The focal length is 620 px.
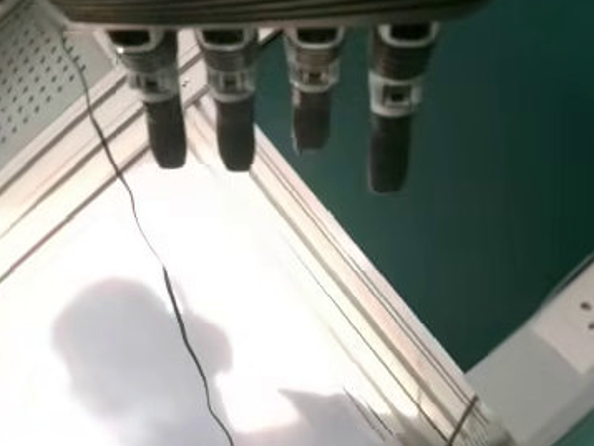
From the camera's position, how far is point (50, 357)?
2.463 feet

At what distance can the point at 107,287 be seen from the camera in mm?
754

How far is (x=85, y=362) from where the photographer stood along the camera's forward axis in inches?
29.08

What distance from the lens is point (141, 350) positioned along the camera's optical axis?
726 mm

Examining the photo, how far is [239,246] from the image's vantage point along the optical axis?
28.68 inches

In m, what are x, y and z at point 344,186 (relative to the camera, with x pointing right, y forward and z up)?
(0.055, 0.712, 0.041)

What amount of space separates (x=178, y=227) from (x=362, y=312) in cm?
24.6

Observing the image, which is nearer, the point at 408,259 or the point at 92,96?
the point at 408,259

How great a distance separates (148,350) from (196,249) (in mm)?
135

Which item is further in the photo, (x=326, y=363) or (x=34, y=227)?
(x=34, y=227)

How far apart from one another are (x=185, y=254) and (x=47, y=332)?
0.214 metres

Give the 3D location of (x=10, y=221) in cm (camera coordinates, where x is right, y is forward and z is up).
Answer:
(-38.5, 78.8, 0.0)

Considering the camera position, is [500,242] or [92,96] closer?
[500,242]

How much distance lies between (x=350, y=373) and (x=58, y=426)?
37.2 cm

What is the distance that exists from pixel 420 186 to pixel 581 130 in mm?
192

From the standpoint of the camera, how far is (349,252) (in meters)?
0.696

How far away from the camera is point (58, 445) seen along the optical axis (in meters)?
0.722

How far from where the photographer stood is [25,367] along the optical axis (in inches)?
29.75

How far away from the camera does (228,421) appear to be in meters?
0.684

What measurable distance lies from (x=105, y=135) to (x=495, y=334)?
0.542 metres

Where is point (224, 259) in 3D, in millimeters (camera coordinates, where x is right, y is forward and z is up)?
(-84, 729, -44)
